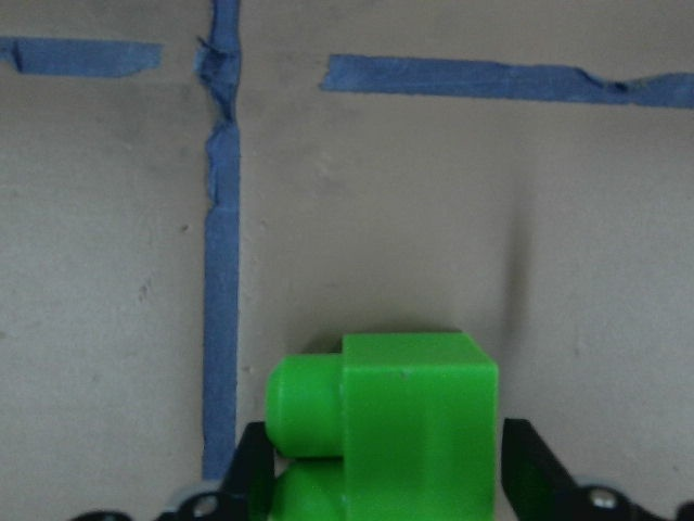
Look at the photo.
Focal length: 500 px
more distant: the spot at pixel (656, 153) or the spot at pixel (432, 394): spot at pixel (656, 153)
distance the spot at pixel (588, 429) to the spot at pixel (432, 394) (cm): 7.2
straight-line distance the spot at pixel (365, 189) to the spot at pixel (656, 153) (cm): 8.7
camera depth of the spot at pixel (589, 201) (cm): 15.2
